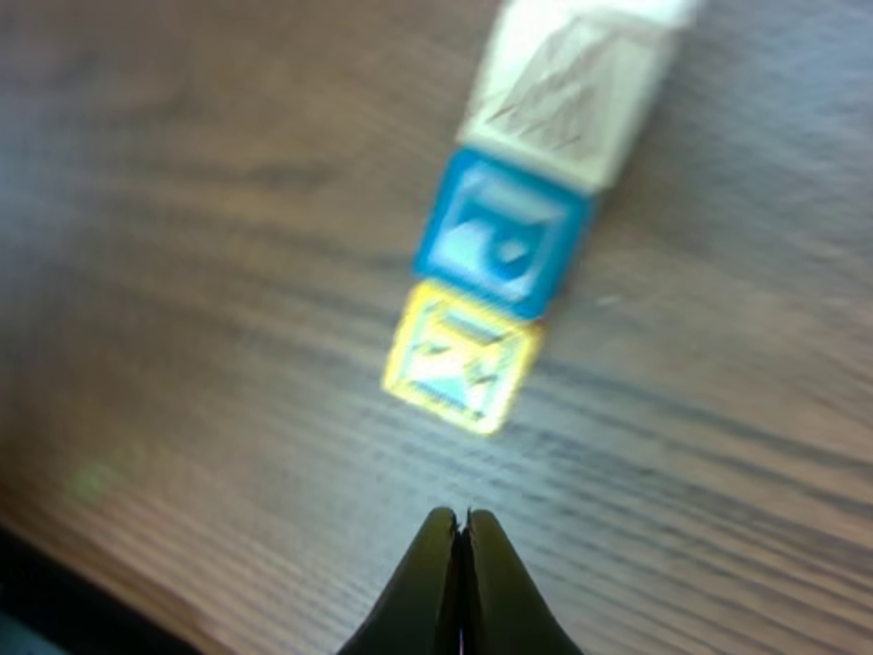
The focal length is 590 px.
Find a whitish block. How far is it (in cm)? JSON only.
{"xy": [579, 55], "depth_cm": 10.9}
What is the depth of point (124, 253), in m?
0.192
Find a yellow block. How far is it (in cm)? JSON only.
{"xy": [466, 346], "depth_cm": 13.4}
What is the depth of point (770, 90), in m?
0.128
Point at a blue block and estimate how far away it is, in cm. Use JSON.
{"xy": [510, 219], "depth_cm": 12.2}
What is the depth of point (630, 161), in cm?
14.0
